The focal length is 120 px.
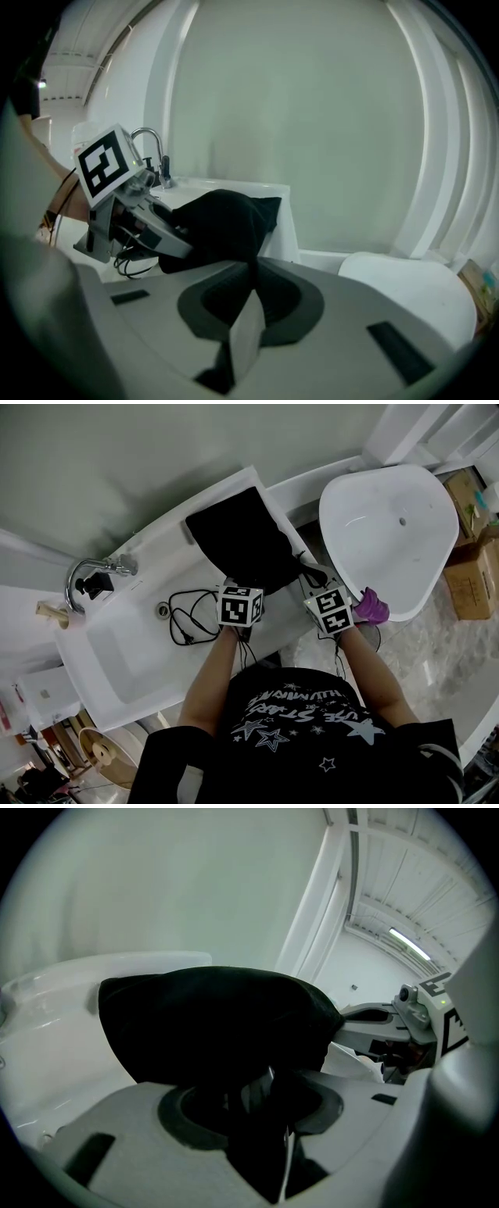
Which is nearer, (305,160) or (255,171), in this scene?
(305,160)

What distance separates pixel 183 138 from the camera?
0.582 metres

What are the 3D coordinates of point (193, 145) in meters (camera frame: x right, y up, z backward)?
(-0.319, 0.293, -0.579)

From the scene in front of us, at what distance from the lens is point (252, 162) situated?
1.750ft

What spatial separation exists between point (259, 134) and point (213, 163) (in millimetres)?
273

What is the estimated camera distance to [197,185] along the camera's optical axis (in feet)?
1.492

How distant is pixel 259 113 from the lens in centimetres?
45.5

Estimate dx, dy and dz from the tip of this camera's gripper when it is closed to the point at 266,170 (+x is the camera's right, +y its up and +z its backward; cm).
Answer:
(7.4, 18.2, -42.4)

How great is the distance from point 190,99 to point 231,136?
362 millimetres

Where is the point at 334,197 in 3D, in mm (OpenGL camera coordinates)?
(392, 7, -487)

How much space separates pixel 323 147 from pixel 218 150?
49.0cm

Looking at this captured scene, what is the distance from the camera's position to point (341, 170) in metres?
0.443

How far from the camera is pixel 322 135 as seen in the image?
1.382 feet

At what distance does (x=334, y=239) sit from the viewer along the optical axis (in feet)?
1.806

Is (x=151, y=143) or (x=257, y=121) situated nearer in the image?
(x=257, y=121)

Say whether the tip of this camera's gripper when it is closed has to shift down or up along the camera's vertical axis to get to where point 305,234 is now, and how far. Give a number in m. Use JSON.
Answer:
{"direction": "down", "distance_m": 0.133}

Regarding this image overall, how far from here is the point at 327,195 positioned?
1.624ft

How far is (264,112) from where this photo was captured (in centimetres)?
44.9

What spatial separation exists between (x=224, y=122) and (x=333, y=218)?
717 mm

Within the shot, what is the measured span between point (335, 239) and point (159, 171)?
917 millimetres

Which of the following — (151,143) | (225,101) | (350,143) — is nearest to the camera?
(350,143)

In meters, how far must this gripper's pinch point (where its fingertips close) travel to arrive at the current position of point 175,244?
0.093

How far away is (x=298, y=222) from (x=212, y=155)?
55.8 centimetres

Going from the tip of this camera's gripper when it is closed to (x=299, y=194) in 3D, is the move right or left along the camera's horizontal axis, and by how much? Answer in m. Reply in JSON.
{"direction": "right", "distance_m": 0.232}

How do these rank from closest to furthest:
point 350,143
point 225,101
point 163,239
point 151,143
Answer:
1. point 163,239
2. point 350,143
3. point 225,101
4. point 151,143

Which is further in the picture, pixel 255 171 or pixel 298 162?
pixel 255 171

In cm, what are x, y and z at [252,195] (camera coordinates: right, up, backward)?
(0.5, 1.1, -41.7)
